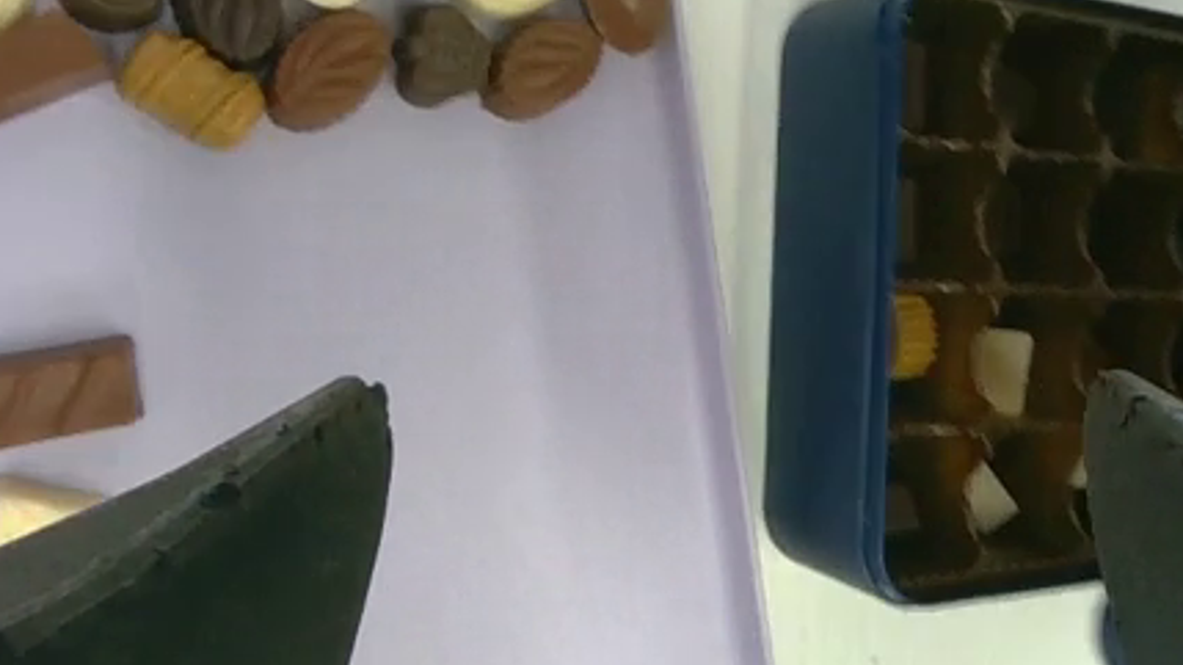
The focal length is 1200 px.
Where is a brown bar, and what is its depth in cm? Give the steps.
Pixel: (53, 390)
Endpoints: (44, 350), (59, 437)
Size in pixels = √((59 − 44)² + (437 − 350)²) = 88 px
Actual size ≈ 2.0 cm
Distance = focal length × actual size ÷ size in pixels = 1200 × 2.0 ÷ 88 = 27.3 cm
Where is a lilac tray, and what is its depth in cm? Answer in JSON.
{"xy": [442, 252], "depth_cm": 32.2}
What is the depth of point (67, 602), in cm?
8.0
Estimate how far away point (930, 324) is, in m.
0.367
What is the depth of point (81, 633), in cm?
7.9
